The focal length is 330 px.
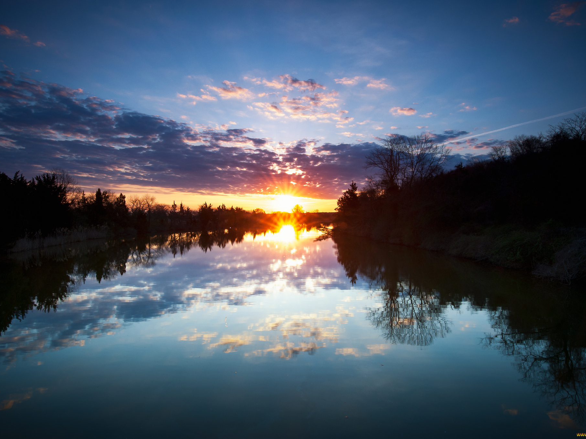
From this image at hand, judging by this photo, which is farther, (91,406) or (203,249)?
(203,249)

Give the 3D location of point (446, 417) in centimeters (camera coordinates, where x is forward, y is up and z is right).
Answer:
(349, -212, 164)

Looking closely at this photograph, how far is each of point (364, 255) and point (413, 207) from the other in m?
7.86

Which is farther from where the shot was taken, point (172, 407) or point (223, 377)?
point (223, 377)

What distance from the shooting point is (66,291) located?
997 cm

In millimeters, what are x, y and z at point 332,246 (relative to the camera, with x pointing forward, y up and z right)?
(25590, -2170, 3105)

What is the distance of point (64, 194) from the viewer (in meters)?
29.0

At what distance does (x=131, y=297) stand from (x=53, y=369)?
461 centimetres

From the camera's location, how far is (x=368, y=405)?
12.1 feet

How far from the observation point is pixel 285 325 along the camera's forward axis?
21.3 ft

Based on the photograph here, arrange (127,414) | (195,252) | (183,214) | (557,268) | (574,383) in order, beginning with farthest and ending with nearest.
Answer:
(183,214) > (195,252) > (557,268) > (574,383) > (127,414)

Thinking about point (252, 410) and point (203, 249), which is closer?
point (252, 410)

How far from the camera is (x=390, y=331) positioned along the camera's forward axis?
630cm

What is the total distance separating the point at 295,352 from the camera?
5.19 metres

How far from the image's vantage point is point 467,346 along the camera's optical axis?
562cm

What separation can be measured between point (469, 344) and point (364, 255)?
1342cm

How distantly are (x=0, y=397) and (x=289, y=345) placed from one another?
3.75 meters

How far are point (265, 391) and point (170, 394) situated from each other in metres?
1.15

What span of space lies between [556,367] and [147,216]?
5979cm

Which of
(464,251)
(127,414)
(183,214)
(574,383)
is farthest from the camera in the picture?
(183,214)

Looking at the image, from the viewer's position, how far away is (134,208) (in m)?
59.5

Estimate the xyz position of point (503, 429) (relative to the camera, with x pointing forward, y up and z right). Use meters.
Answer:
(3.30, -2.13, 2.13)

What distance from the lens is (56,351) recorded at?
535cm
